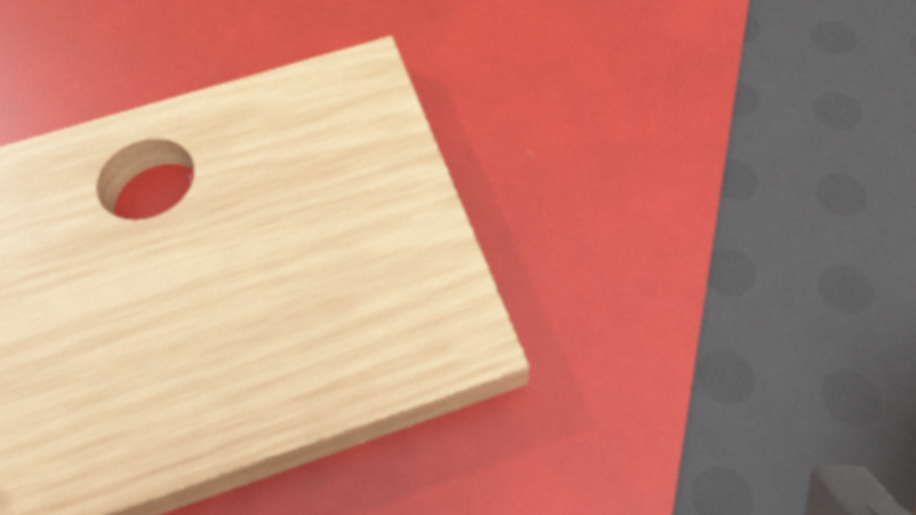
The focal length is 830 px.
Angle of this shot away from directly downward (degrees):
28
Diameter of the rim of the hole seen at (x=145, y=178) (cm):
3.7
